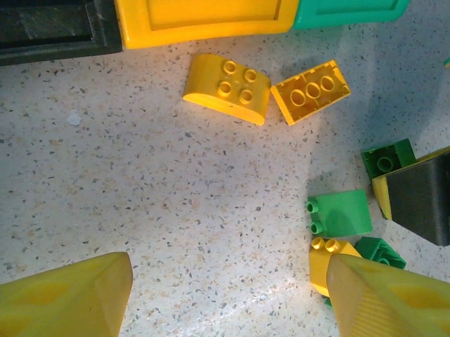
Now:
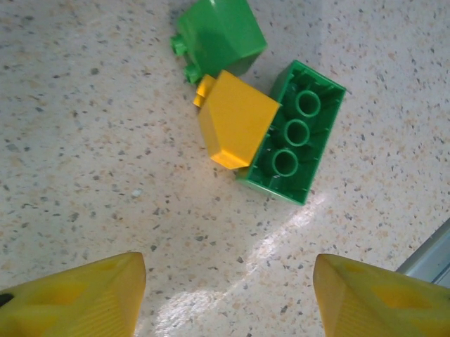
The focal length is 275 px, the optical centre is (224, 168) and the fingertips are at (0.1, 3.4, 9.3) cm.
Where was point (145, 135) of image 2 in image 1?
[276, 258]
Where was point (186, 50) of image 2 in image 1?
[317, 212]
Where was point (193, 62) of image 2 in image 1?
[321, 222]
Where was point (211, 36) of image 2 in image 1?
[340, 214]
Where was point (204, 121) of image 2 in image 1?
[316, 261]
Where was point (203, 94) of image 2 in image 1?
[331, 251]
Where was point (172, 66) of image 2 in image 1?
[302, 215]
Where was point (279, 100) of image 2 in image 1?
[371, 259]
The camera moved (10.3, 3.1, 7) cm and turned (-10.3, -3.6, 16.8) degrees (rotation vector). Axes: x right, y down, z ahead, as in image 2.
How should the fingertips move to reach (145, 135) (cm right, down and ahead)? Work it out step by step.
Match in image 1: (276, 258)
Lens distortion: small
Without the rotation = (276, 258) rotated by (10.3, 3.6, -16.8) degrees = (308, 187)
Shift in x = 308 − 145 = 163 px
Pixels from centre = 308 − 224 = 84 px
Depth = (focal length × move right − pixels from centre × move ahead) ÷ shift = (275 × 10.3 − 84 × 7) ÷ 163 = (2832.5 − 588) ÷ 163 = 2244.5 ÷ 163 = 13.8 cm
Right of the camera = (x − centre x) × depth ÷ focal length = (145 − 224) × 13.8 ÷ 275 = -4.0 cm
Down from the camera = (y − centre y) × depth ÷ focal length = (135 − 168) × 13.8 ÷ 275 = -1.7 cm
From the fingertips = (right, down, depth) − fingertips = (-4.0, -1.7, 13.8) − (0.1, 3.4, 9.3) = (-4.1, -5.1, 4.5) cm
Would closing now pinch that exact spot? no
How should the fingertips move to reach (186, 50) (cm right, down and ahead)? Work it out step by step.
Match in image 1: (317, 212)
Lens distortion: small
Without the rotation = (317, 212) rotated by (10.3, 3.6, -16.8) degrees = (338, 132)
Shift in x = 338 − 186 = 152 px
Pixels from centre = 338 − 224 = 114 px
Depth = (focal length × move right − pixels from centre × move ahead) ÷ shift = (275 × 10.3 − 114 × 7) ÷ 152 = (2832.5 − 798) ÷ 152 = 2034.5 ÷ 152 = 13.4 cm
Right of the camera = (x − centre x) × depth ÷ focal length = (186 − 224) × 13.4 ÷ 275 = -1.9 cm
Down from the camera = (y − centre y) × depth ÷ focal length = (50 − 168) × 13.4 ÷ 275 = -5.7 cm
From the fingertips = (right, down, depth) − fingertips = (-1.9, -5.7, 13.4) − (0.1, 3.4, 9.3) = (-2.0, -9.1, 4.1) cm
Would closing now pinch that exact spot? no
